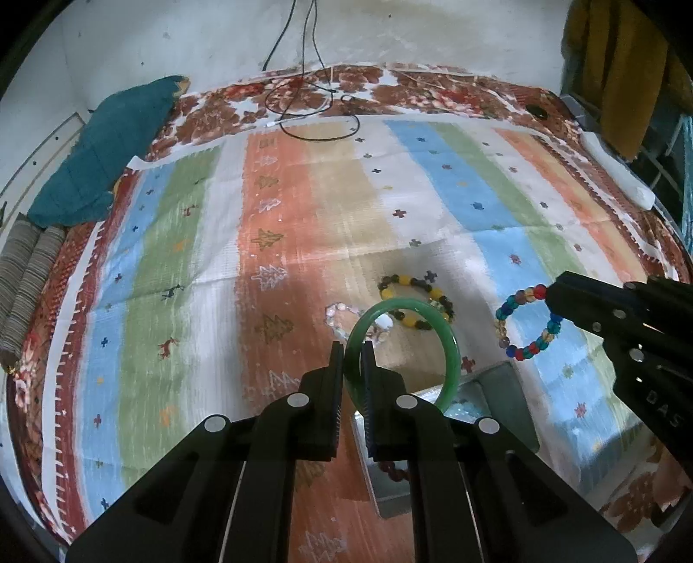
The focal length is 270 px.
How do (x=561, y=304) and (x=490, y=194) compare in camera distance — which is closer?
(x=561, y=304)

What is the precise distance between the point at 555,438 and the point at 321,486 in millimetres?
255

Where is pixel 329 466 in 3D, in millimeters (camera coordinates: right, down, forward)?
(-19, 161, 198)

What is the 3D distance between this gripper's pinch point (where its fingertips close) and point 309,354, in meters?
0.139

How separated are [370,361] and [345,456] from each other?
0.159 m

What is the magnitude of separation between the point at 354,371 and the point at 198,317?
0.790 ft

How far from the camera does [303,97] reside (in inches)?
23.99

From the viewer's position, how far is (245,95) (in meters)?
0.613

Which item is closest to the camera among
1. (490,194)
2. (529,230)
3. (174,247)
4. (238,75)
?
(174,247)

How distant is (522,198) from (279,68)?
0.840 metres

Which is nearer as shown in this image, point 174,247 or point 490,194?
point 174,247

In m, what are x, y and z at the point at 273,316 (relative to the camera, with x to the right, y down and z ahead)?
(-0.084, 0.033, 0.281)

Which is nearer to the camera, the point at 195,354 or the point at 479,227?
the point at 195,354

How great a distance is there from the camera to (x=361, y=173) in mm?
427

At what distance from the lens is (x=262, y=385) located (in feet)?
0.774

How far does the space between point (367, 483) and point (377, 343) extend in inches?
5.81

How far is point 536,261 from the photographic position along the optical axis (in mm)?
334

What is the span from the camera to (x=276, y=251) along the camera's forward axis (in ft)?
1.083

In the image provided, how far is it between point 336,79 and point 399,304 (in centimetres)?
84.2

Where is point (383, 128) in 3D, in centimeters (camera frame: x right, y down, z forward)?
(7.4, -35.6, 52.8)

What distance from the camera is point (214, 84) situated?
637 mm

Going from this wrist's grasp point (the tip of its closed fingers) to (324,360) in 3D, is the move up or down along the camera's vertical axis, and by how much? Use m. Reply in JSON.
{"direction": "down", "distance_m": 0.039}

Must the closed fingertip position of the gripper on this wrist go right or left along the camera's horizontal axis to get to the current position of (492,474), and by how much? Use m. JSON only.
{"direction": "right", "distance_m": 0.035}

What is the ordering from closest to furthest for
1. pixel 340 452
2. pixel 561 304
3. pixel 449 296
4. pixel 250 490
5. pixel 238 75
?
pixel 250 490, pixel 561 304, pixel 340 452, pixel 449 296, pixel 238 75

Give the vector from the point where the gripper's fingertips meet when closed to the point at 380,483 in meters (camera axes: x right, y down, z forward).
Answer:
(0.027, 0.143, 0.060)

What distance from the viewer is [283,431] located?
0.212 feet

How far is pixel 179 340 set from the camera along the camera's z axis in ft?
0.851
